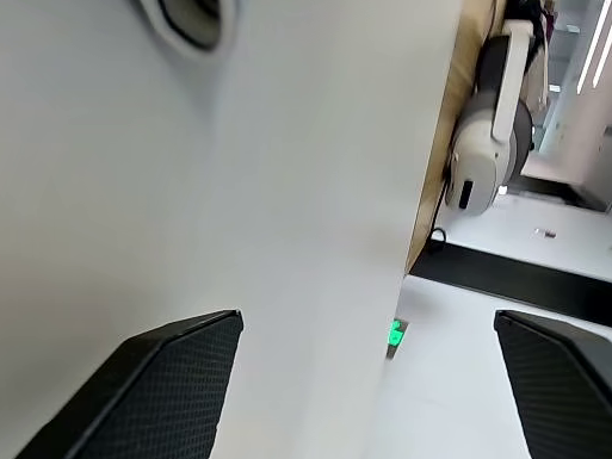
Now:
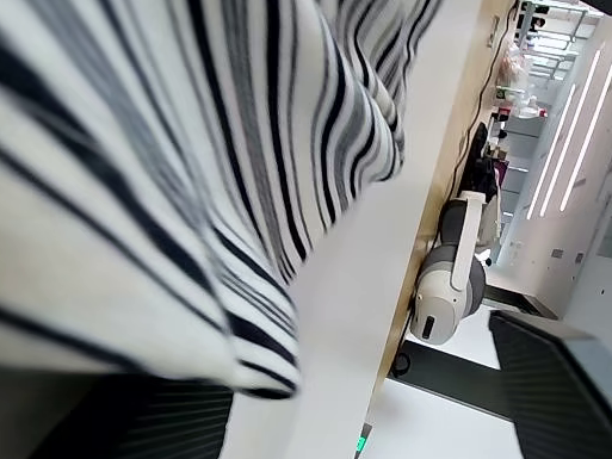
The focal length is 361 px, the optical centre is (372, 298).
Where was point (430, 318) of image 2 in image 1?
[467, 183]
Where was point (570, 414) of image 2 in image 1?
on the gripper
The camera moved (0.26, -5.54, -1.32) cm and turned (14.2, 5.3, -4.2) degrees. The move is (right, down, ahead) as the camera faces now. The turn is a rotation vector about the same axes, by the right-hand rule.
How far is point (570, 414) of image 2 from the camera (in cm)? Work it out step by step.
In image 1: it moves with the camera, so can't triangulate
Depth by eye ≈ 6.7 cm
